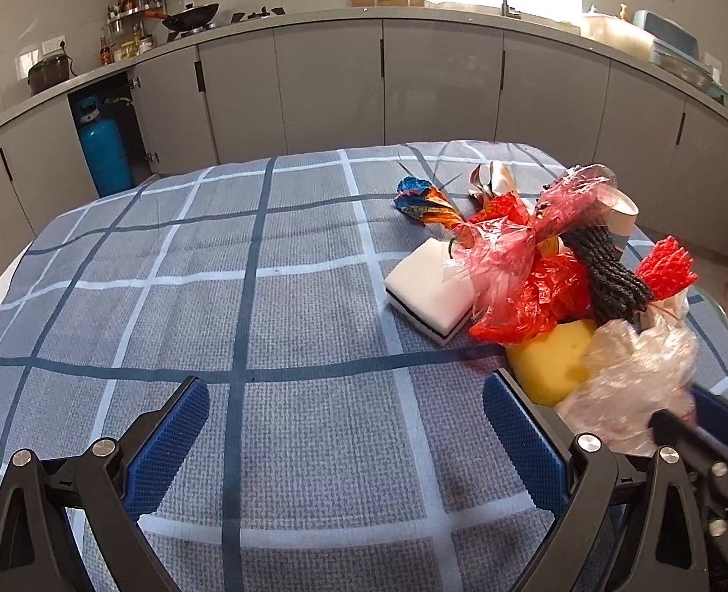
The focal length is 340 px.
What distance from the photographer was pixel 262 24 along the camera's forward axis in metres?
0.94

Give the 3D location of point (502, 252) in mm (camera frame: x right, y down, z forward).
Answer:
(77, -23, 176)

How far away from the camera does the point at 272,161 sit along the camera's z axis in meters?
0.45

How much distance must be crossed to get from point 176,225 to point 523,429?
386mm

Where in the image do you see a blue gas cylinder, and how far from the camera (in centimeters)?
(104,145), 118.2 centimeters

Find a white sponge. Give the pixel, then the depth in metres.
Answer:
(429, 294), 0.216 metres

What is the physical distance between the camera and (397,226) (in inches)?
12.50

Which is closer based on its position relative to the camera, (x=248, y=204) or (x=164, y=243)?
(x=164, y=243)

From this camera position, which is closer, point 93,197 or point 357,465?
point 357,465

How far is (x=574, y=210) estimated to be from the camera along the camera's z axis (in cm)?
17.6

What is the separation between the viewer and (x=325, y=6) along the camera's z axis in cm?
123.9

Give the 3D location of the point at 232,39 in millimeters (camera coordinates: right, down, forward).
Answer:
(-519, -1038, 996)

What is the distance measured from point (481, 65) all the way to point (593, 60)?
0.44 metres

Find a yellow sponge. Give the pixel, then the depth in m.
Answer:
[555,365], 0.174 m

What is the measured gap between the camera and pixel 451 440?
172 mm

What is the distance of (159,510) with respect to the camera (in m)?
0.13

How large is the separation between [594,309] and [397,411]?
148 mm

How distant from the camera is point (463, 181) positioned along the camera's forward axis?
0.40 metres

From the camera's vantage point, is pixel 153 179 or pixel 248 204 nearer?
pixel 248 204

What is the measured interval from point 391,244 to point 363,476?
7.83 inches

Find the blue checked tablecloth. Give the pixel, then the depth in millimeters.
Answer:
(249, 304), 253 millimeters
